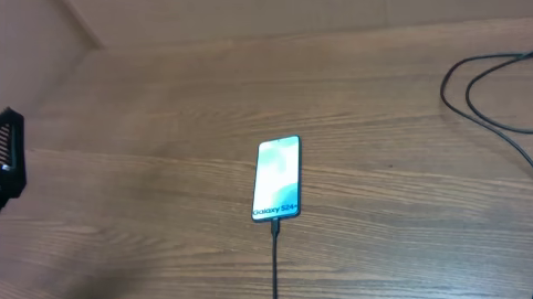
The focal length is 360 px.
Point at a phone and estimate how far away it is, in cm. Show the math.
Location: (275, 194)
Endpoints: (255, 178), (299, 178)
Apparent span = 299 - 255 = 44 px
Real span ~ 7.3 cm
Depth = focal length * real span / apparent span = 360 * 7.3 / 44 = 59.7 cm
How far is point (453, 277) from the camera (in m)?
0.43
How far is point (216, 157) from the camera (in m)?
0.65
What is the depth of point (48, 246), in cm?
63.4
